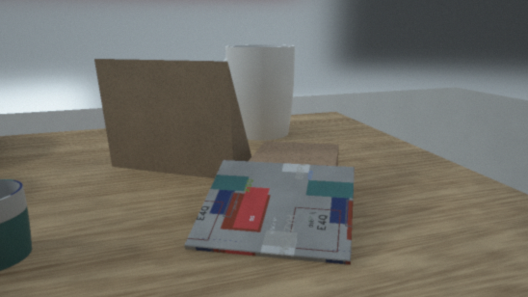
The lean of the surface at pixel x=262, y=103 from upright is 5°.
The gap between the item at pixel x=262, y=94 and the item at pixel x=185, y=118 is 8.7 cm.
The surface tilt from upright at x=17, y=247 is 7°.
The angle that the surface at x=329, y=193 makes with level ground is 20°.
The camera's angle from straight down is 73°.
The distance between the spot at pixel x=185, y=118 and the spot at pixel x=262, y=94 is 13.5 cm.
